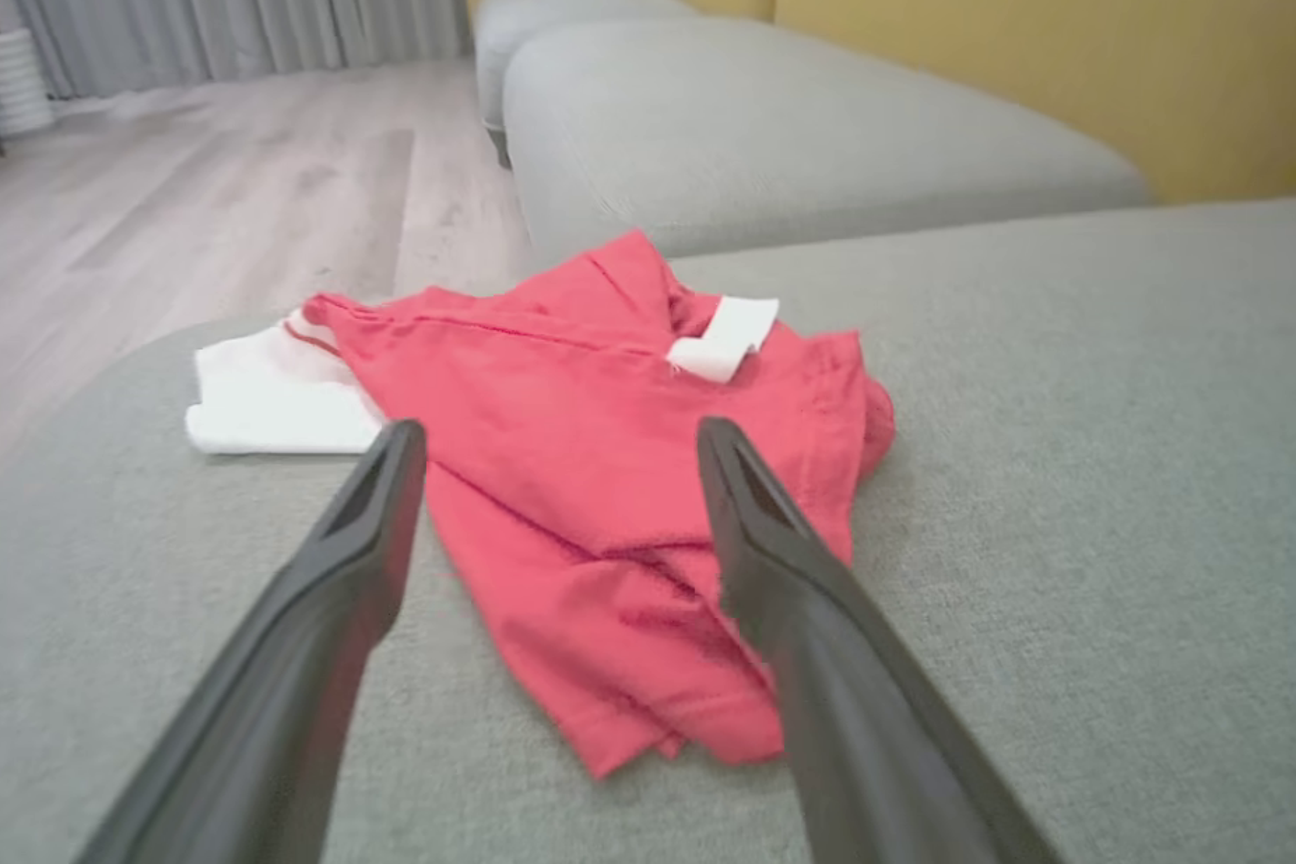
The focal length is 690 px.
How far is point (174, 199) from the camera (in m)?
1.82
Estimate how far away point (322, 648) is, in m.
0.07
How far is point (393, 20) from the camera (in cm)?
323.8
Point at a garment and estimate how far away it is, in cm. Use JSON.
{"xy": [562, 471], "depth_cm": 23.5}
